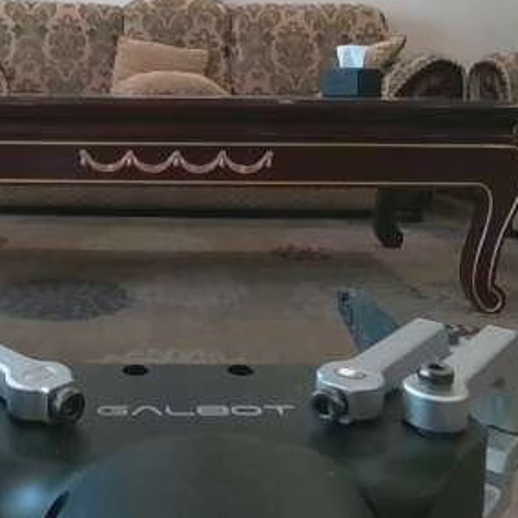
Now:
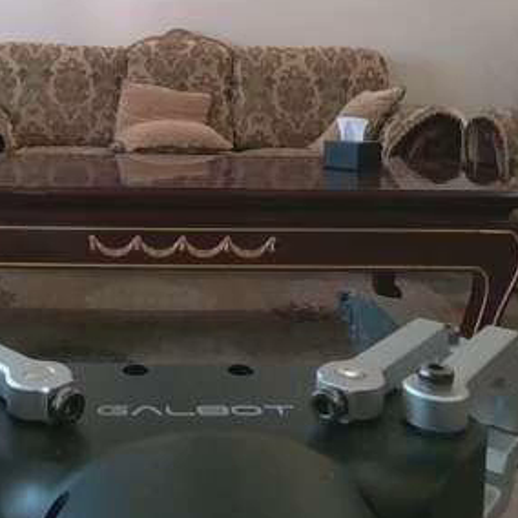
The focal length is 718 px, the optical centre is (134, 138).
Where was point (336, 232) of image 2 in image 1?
[335, 147]
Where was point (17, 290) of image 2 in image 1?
[9, 235]
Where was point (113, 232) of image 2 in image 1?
[105, 147]
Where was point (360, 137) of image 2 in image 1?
[359, 64]
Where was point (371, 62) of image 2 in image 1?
[370, 18]
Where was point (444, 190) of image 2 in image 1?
[446, 102]
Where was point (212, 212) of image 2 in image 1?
[207, 126]
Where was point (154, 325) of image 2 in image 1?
[148, 262]
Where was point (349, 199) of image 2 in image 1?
[348, 111]
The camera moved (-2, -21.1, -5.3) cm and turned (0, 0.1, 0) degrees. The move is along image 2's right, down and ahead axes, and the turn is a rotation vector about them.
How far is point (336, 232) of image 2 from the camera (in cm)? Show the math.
Match in image 1: (335, 147)
Lens distortion: small
Without the rotation = (335, 147) rotated by (0, -0.1, 0) degrees = (334, 147)
Shift in y = 147 − 232 = -85 px
Pixels from centre = 147 − 138 = 9 px
Depth = (focal length × move down − pixels from centre × move ahead) / shift = (718 × (-21.1) − 9 × (-5.3)) / (-85) = (-15149.8 − (-47.7)) / (-85) = -15102.1 / (-85) = 177.7 cm
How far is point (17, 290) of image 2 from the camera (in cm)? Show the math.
Match in image 1: (9, 235)
Lens distortion: small
Without the rotation = (9, 235) rotated by (0, -0.1, 0) degrees = (8, 235)
Shift in y = 235 − 290 = -55 px
Pixels from centre = 235 − 138 = 97 px
Depth = (focal length × move down − pixels from centre × move ahead) / shift = (718 × (-21.1) − 97 × (-5.3)) / (-55) = (-15149.8 − (-514.1)) / (-55) = -14635.7 / (-55) = 266.1 cm
